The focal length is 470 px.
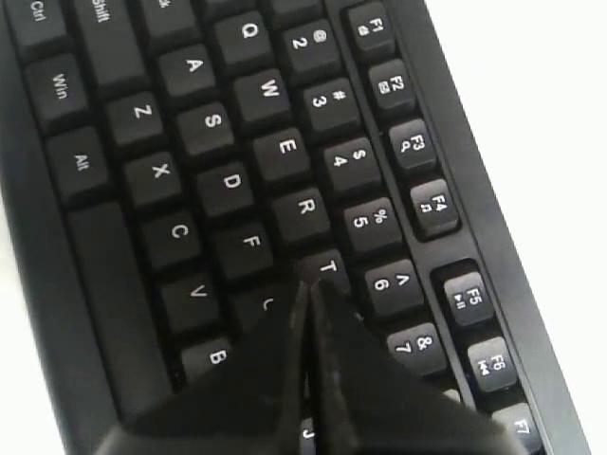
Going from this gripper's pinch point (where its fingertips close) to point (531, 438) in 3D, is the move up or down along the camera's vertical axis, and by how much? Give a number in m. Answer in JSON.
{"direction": "down", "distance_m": 0.030}

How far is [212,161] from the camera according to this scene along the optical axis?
0.458ft

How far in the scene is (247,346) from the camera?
3.24 inches

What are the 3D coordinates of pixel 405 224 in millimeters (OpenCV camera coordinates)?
(31, 5, 139)

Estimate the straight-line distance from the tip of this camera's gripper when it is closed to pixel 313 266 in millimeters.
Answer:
22

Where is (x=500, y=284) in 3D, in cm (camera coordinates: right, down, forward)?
(5.8, 2.2, 13.7)

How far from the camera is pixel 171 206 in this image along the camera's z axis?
13.8cm

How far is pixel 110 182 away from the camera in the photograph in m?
0.138

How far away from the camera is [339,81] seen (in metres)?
0.140

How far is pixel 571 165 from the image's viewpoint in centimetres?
15.9

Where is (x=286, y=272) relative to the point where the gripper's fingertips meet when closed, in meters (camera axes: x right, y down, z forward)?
(-0.006, -0.015, 0.016)

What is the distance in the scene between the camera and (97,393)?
5.31 inches

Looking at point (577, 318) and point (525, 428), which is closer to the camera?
point (525, 428)

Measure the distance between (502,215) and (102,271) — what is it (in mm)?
118

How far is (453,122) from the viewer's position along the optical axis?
0.467 ft

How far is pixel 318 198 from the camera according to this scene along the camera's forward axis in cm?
13.7

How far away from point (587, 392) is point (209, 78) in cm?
15.5

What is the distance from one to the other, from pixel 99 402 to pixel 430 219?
0.356ft

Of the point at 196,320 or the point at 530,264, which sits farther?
the point at 530,264

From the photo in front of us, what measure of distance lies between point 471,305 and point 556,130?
0.071 metres

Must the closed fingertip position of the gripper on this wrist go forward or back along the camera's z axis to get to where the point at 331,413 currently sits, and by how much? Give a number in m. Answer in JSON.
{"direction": "back", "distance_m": 0.060}

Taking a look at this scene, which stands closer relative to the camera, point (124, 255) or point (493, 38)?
point (124, 255)

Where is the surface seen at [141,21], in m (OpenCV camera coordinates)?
(-0.049, -0.057, 0.143)

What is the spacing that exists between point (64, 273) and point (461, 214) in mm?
118

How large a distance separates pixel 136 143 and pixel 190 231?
31 millimetres
